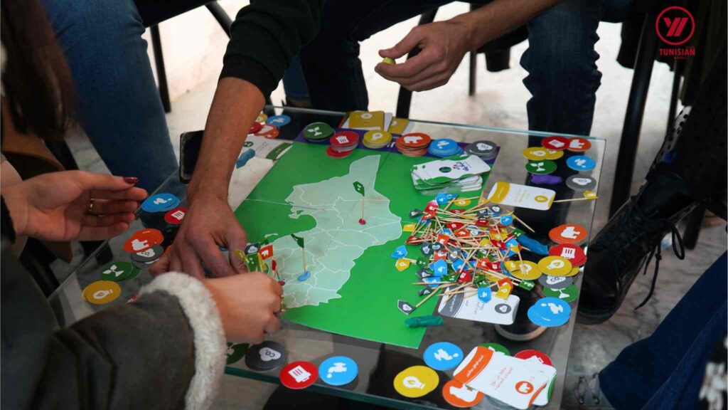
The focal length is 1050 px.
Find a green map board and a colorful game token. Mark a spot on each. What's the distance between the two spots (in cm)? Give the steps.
Green map board: pixel (340, 238), depth ≈ 135.7 cm
Colorful game token: pixel (461, 394), depth ≈ 114.1 cm
Offset in the image plane ≈ 21.1 cm
Depth offset = 135.7 - 114.1 = 21.6 cm
Total distance = √(offset in the image plane² + depth offset²) = √(21.1² + 21.6²) = 30.2 cm
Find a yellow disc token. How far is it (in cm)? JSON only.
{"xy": [416, 381], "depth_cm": 115.7}
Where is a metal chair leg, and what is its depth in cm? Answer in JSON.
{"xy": [634, 114], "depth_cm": 184.5}
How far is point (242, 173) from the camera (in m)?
1.497
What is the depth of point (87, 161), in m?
2.170
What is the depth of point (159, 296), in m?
1.096
